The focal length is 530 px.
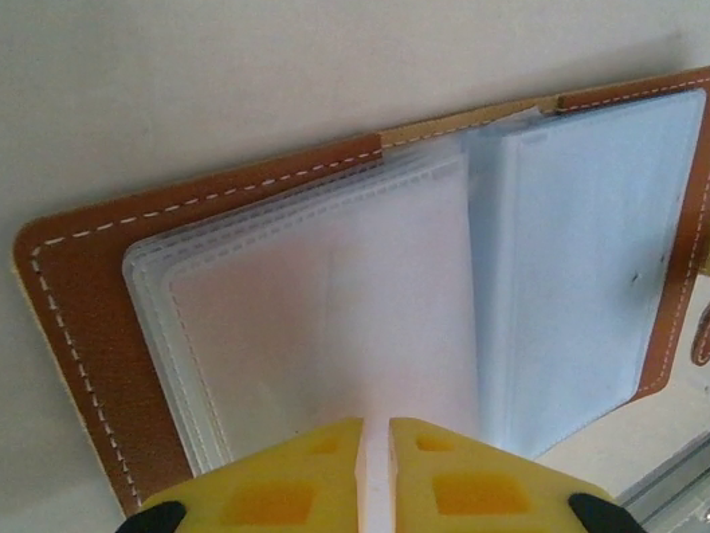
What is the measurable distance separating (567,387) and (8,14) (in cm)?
14.1

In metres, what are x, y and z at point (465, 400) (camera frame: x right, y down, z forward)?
(0.025, 0.031, 0.121)

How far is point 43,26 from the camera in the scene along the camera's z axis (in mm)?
64

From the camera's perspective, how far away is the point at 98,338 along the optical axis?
78mm

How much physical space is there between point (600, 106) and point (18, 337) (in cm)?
11.6

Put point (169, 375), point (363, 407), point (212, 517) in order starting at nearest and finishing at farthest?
point (212, 517)
point (169, 375)
point (363, 407)

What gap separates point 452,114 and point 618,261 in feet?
0.20

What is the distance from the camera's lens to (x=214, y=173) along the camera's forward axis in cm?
8.1

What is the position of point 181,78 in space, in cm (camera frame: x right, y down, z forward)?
(-2.5, -2.7, 7.4)

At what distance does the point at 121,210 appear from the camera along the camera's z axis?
0.07 metres

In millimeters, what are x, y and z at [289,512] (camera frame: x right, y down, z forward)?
(-9, 34, 74)

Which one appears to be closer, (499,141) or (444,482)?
(444,482)

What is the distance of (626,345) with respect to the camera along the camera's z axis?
0.15m

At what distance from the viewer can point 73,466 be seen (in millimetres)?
90

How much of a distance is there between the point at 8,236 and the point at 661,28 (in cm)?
14.3

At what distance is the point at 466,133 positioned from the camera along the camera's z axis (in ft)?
0.33

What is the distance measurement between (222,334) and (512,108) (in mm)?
72

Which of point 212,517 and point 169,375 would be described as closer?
point 212,517

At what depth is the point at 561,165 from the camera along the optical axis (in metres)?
0.11

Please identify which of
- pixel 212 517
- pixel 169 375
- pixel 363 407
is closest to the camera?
pixel 212 517

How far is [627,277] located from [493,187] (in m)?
0.06

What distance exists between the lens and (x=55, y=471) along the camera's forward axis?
3.49 inches
